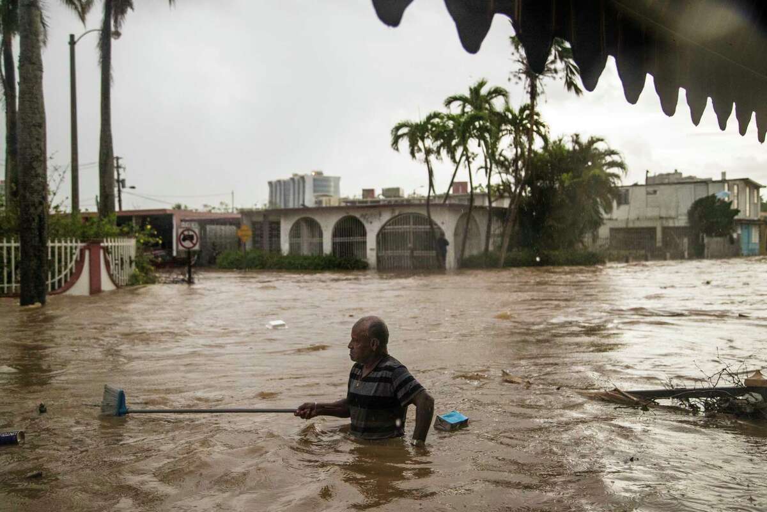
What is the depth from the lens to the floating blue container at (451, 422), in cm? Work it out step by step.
Opposite edges: (434, 427), (468, 417)
Real size parallel to the image plane ≈ 26.3 cm
Size in pixels = √((468 − 434)² + (427 − 417)²) = 35 px
Focal length ≈ 720 px
Depth = focal length × real size ÷ size in pixels = 720 × 26.3 ÷ 35 = 541.0 cm
